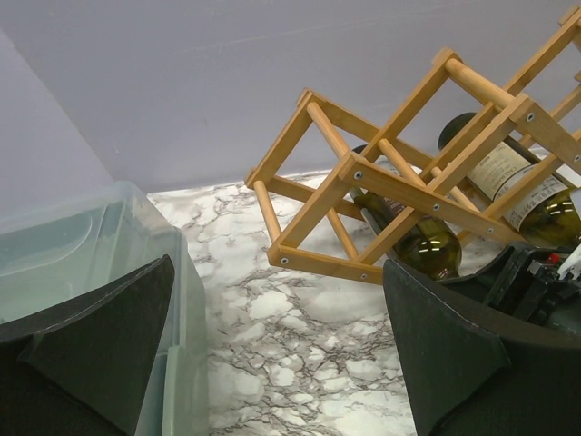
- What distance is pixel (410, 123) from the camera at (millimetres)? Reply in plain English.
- Looking through the camera, pixel (410, 123) is about 573 mm away.
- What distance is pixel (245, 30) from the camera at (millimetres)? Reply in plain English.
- Looking through the camera, pixel (245, 30) is about 477 mm away.
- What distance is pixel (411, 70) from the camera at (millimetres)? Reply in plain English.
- Looking through the camera, pixel (411, 70) is about 512 mm away.
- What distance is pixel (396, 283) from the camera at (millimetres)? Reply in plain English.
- Looking through the camera, pixel (396, 283) is about 132 mm away.
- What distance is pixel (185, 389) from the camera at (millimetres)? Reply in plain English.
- Looking through the camera, pixel (185, 389) is about 300 mm away.
